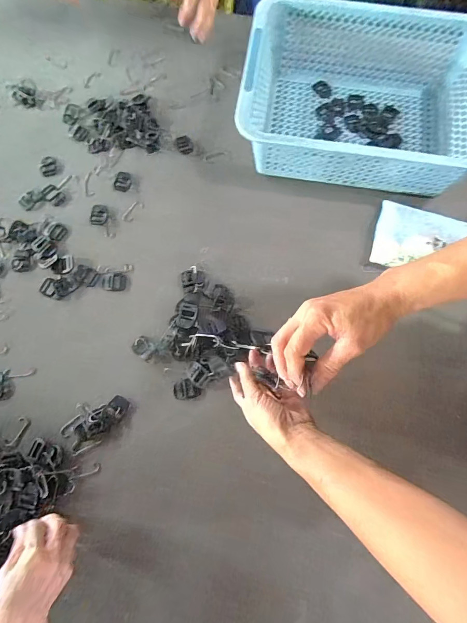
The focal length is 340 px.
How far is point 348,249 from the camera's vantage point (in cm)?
56.4

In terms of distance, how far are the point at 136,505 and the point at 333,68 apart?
0.803 meters

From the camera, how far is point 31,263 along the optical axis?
56.0 centimetres

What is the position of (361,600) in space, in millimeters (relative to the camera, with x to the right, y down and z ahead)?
(152, 343, 409)

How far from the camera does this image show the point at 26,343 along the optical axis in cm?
52.4

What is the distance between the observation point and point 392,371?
0.522 metres

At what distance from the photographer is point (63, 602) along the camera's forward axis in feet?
1.406

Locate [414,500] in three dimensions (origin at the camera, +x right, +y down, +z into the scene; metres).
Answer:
(0.150, 0.156, 0.285)

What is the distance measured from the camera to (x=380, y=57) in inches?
24.58

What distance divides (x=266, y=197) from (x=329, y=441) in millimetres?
410

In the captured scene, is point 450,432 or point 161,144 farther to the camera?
point 161,144

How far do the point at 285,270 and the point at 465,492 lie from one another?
0.382m

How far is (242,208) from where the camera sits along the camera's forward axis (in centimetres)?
58.2

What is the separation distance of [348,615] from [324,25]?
0.869 meters

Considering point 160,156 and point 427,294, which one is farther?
point 160,156

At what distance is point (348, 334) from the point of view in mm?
295

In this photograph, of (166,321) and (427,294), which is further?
(166,321)

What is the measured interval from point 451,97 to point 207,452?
2.401ft

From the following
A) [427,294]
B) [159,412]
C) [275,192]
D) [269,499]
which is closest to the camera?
[427,294]

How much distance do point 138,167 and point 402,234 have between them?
1.510 feet

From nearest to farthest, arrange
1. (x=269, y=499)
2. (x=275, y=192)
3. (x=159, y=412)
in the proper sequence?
(x=269, y=499) → (x=159, y=412) → (x=275, y=192)

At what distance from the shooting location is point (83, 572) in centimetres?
43.9

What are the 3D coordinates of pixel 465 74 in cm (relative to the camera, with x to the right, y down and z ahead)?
(40.1, -41.0, 59.7)
